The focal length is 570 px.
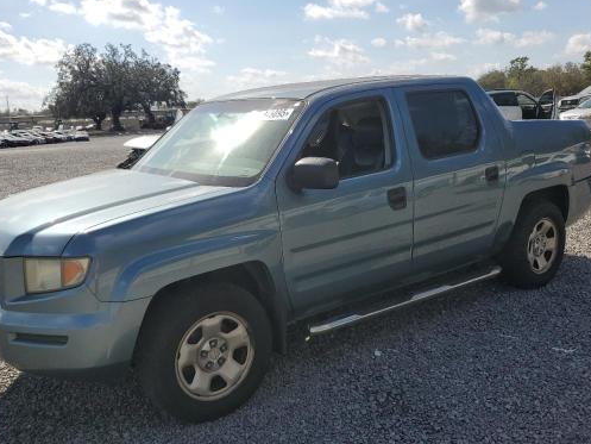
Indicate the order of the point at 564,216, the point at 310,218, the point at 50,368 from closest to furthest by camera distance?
the point at 50,368 → the point at 310,218 → the point at 564,216

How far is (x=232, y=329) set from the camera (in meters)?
3.24

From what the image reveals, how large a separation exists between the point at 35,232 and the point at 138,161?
1.52 m

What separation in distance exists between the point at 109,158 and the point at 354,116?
71.4ft

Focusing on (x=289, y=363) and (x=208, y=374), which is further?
(x=289, y=363)

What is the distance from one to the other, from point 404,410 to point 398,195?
1.39 metres

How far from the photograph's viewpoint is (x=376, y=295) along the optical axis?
4055 mm

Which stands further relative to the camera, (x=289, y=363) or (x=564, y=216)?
(x=564, y=216)

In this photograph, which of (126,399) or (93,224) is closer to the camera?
(93,224)

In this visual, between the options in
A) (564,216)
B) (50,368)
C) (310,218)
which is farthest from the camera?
(564,216)

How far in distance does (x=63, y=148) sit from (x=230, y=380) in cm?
3941

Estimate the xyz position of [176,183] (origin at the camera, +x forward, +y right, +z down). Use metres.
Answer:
(3.52, -0.74, -0.24)

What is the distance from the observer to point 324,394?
3.50 metres

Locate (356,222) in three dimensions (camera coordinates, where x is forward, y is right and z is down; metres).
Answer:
(3.67, 0.39, 0.00)

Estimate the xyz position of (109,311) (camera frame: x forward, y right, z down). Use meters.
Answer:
(2.79, -0.92, 0.44)

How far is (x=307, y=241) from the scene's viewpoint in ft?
11.4

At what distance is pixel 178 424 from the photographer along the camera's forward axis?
3.21m

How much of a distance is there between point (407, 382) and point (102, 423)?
187 cm

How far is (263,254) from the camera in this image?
3.27 meters

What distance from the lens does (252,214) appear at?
3.23 meters

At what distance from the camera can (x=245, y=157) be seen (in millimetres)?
3579

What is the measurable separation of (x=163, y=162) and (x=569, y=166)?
141 inches

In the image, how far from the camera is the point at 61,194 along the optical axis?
11.7ft
